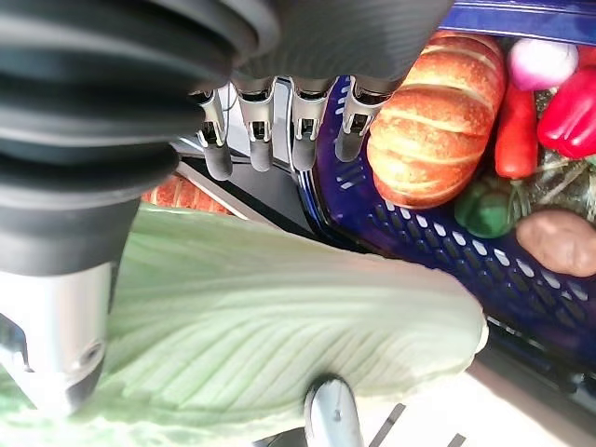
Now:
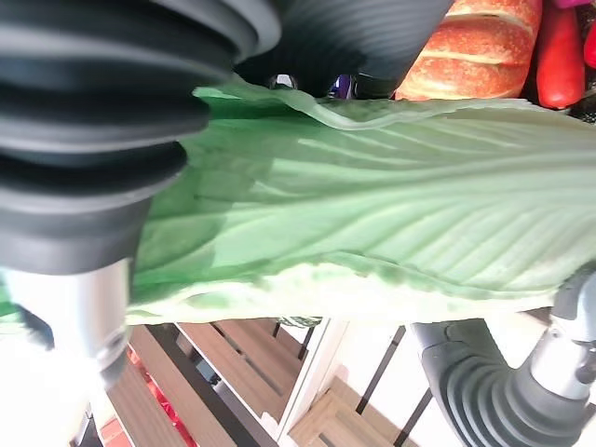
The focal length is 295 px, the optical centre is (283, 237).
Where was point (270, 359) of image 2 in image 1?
hidden
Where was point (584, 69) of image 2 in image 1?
[537, 147]
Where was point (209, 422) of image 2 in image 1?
out of view
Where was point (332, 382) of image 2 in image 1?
hidden
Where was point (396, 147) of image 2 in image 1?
moved
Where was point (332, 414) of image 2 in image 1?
out of view
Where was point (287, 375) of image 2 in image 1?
hidden
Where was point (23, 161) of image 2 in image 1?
on the gripper
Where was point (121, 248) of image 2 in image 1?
on the gripper
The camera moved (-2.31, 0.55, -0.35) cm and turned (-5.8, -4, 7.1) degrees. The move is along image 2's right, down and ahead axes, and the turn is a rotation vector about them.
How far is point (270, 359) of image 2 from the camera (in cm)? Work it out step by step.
In image 1: hidden, so can't triangulate
Estimated depth ≈ 63.0 cm
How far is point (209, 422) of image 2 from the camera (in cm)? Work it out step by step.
In image 1: out of view, so can't triangulate
Estimated depth ≈ 54.6 cm
